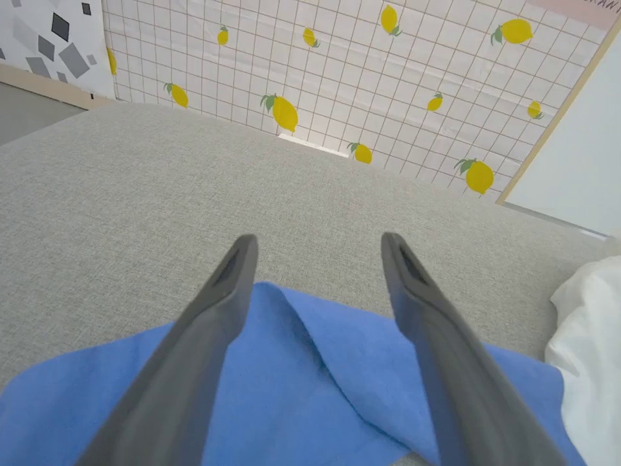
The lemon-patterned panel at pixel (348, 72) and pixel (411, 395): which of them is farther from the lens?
lemon-patterned panel at pixel (348, 72)
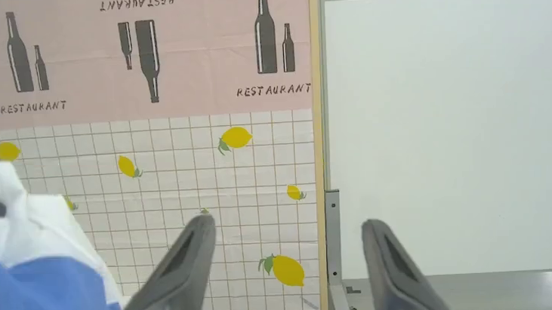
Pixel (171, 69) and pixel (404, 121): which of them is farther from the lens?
pixel (404, 121)
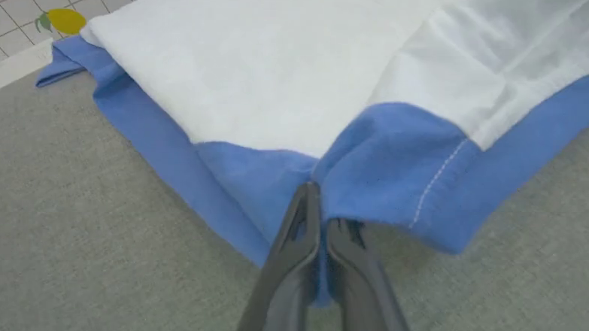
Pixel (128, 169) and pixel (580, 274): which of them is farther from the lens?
pixel (128, 169)
